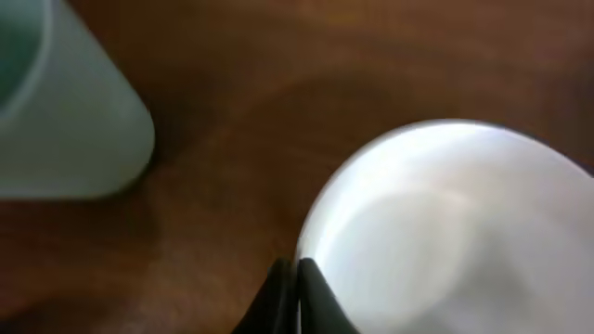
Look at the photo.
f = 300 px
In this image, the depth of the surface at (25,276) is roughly 14 centimetres.
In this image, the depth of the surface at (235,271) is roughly 15 centimetres.
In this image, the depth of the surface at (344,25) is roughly 18 centimetres.
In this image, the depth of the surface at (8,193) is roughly 10 centimetres.
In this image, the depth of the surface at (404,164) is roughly 13 centimetres.
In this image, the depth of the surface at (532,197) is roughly 12 centimetres.
